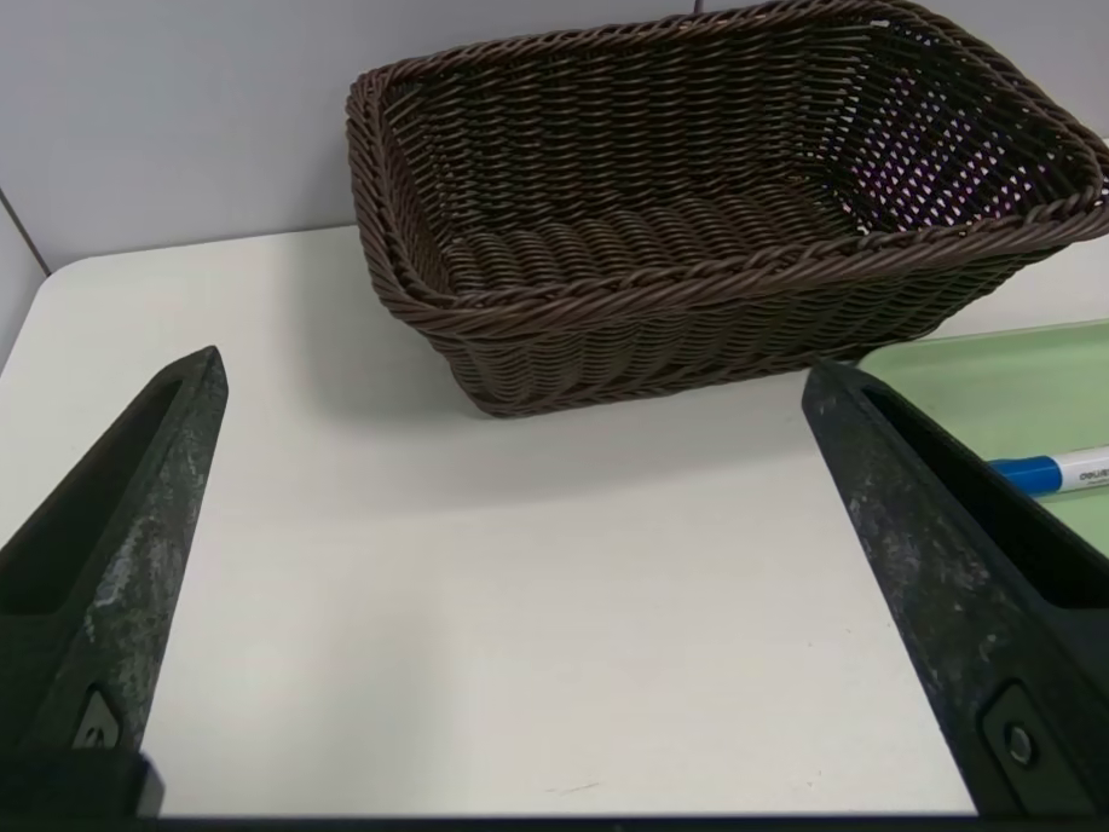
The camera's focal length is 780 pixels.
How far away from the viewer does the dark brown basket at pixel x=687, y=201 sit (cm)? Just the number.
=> 45.0
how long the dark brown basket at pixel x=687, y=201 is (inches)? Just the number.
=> 11.6
